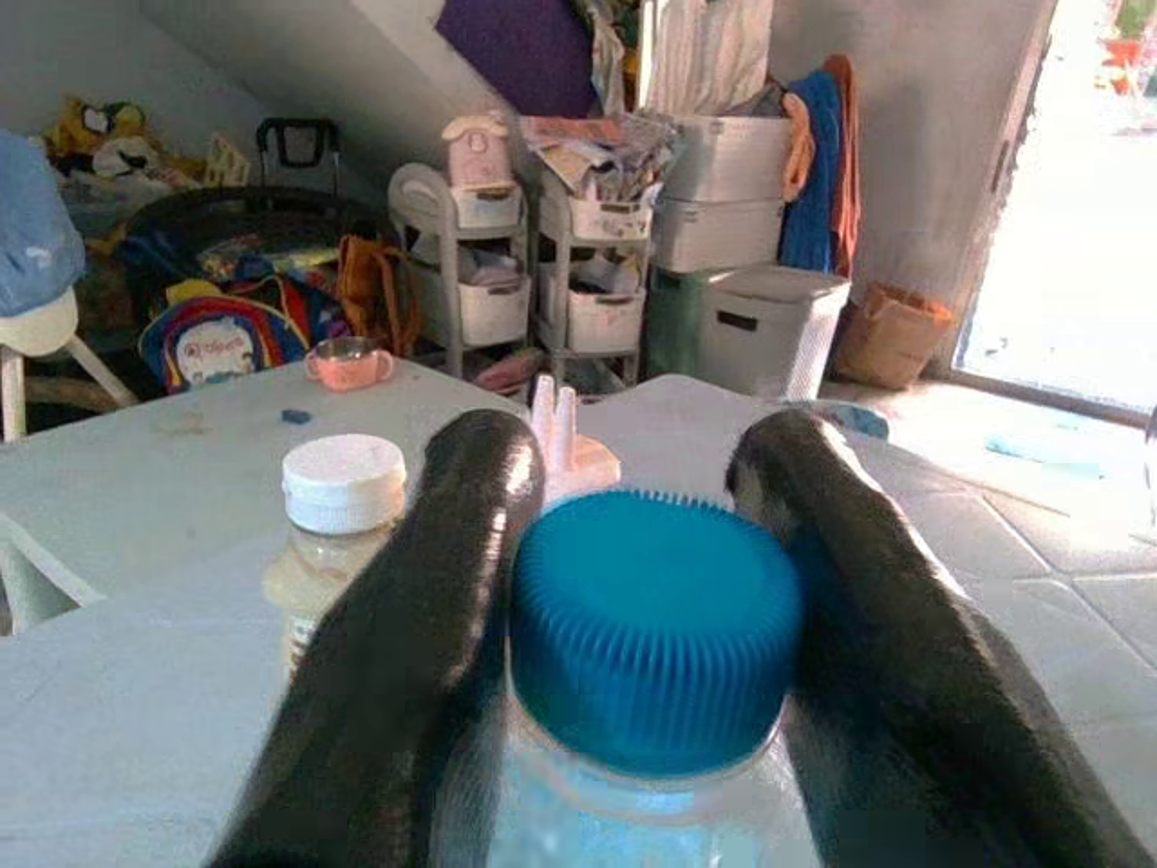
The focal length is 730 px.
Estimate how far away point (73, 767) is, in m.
0.300
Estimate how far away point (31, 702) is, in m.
0.330
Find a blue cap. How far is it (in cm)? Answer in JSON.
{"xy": [655, 626], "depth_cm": 6.8}
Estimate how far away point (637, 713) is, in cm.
6.6
